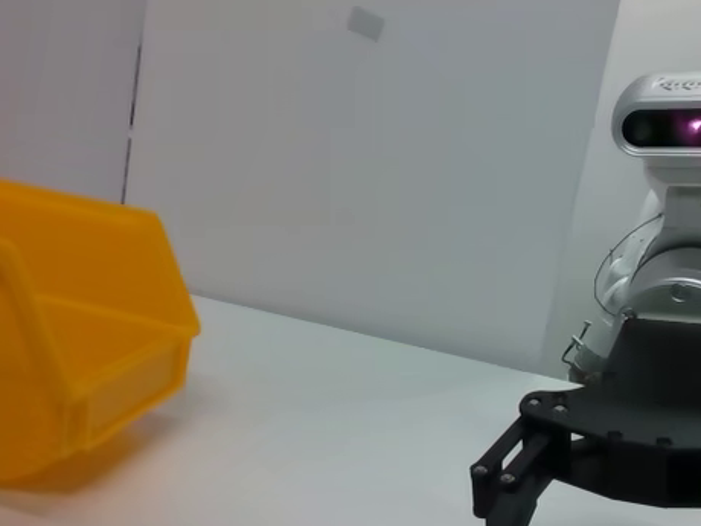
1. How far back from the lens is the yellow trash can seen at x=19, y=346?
408 millimetres
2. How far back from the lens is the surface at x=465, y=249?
821 millimetres
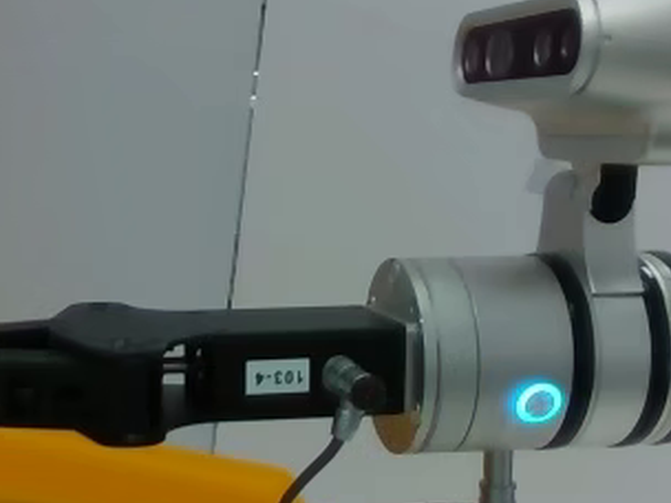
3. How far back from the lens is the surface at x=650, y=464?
814 millimetres
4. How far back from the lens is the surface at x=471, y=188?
853 millimetres
